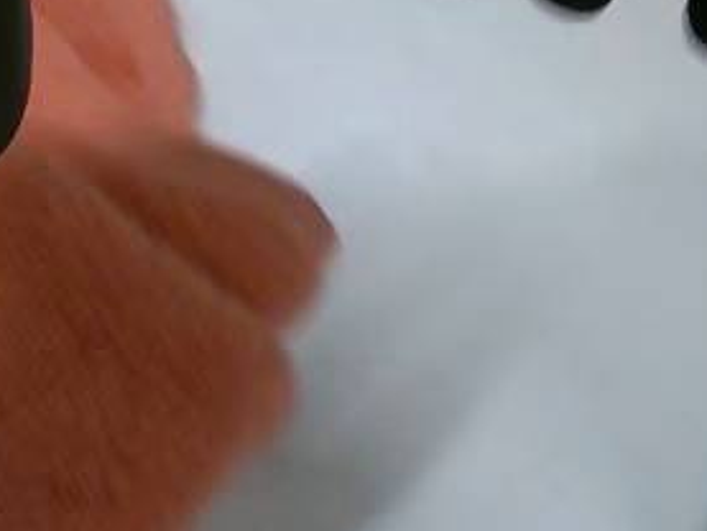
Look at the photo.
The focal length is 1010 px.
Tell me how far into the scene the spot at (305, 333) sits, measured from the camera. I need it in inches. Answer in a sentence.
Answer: In this image, the depth of the spot at (305, 333) is roughly 11.9 in.
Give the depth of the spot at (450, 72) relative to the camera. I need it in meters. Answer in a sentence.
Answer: The camera is separated from the spot at (450, 72) by 0.424 m.
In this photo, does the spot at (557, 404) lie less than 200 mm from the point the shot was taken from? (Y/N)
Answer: N
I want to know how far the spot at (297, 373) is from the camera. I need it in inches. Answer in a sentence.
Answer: The range from the camera to the spot at (297, 373) is 11.5 in.
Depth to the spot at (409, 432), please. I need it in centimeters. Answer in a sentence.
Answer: Measured from the camera, the spot at (409, 432) is 29.7 cm away.
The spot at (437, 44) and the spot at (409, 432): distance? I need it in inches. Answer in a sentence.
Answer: A straight line from the spot at (437, 44) to the spot at (409, 432) would be 7.8 in long.
